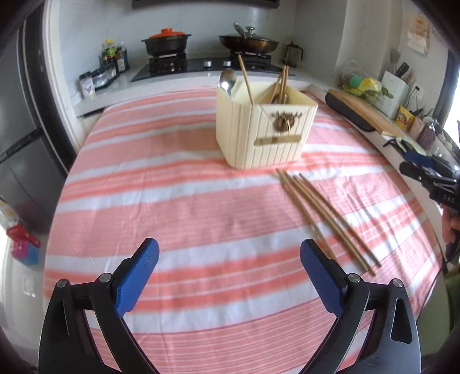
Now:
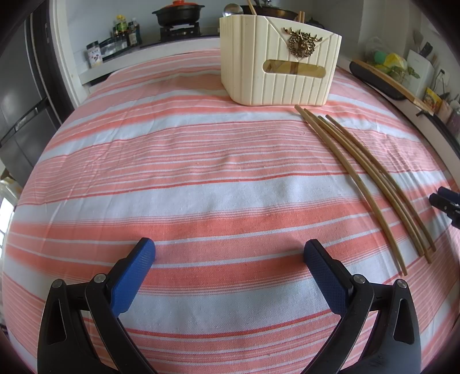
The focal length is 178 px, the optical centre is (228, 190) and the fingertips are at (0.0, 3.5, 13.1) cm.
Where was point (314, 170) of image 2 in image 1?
[287, 225]
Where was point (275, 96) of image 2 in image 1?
[261, 161]
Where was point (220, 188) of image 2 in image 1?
[231, 244]
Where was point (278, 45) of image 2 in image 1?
[266, 126]
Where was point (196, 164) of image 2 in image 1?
[214, 228]
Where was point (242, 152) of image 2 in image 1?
[241, 217]
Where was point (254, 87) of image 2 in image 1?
[246, 158]
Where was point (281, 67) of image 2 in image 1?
[267, 141]
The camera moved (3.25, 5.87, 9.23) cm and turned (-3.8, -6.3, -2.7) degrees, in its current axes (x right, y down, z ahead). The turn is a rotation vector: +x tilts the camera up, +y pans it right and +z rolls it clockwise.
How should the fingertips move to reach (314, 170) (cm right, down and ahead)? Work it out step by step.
Match in image 1: (287, 225)
Lens distortion: too large to triangulate
Estimated depth: about 14.9 cm
Right of the camera: about 7.8 cm
Down from the camera: about -1.9 cm
From the fingertips = (right, down, depth) - fingertips = (7.8, -1.9, 14.9) - (0.0, 3.5, 13.1) = (7.8, -5.4, 1.8) cm
Between the fingers? no
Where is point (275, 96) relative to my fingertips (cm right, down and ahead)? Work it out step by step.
Match in image 1: (261, 161)
Lens distortion: too large to triangulate
Estimated depth: about 21.0 cm
Right of the camera: about 6.3 cm
Down from the camera: about -12.6 cm
From the fingertips = (right, down, depth) - fingertips = (6.3, -12.6, 21.0) - (0.0, 3.5, 13.1) = (6.3, -16.1, 7.9) cm
Between the fingers? no
